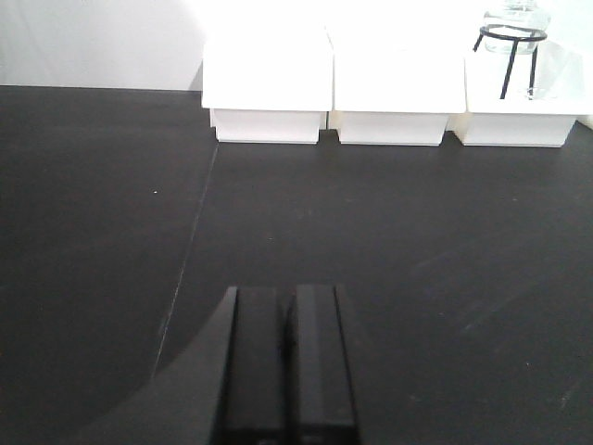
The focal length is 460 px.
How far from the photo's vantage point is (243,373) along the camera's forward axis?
8.3 centimetres

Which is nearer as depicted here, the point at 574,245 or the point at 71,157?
the point at 574,245

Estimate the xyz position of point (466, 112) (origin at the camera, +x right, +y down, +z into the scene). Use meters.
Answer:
(0.228, -0.112, 0.572)

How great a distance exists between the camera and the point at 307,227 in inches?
16.58

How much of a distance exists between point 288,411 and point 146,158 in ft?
1.614

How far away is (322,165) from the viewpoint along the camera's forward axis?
0.533m

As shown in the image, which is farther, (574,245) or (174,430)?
(574,245)

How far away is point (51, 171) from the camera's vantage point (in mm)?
501

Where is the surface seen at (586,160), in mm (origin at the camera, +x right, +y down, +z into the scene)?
(370, -51, 560)

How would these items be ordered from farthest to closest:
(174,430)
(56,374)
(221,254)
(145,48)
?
1. (145,48)
2. (221,254)
3. (56,374)
4. (174,430)

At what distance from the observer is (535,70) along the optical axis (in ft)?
2.145

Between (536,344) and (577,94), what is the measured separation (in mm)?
401

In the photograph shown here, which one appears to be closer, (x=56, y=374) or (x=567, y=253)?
(x=56, y=374)

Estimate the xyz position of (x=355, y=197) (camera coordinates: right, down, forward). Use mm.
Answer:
(74, -6, 473)

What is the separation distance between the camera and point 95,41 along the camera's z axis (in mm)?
709

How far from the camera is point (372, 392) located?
2.97 inches

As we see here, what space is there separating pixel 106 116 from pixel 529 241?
1.782ft

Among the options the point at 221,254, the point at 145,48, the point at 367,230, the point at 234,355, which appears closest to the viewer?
the point at 234,355

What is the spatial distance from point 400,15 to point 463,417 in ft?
1.973

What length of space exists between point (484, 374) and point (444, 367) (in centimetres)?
2.4

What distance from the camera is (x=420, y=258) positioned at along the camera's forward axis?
1.268 feet

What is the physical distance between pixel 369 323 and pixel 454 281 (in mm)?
88

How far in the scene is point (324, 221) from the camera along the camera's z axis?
43.1cm
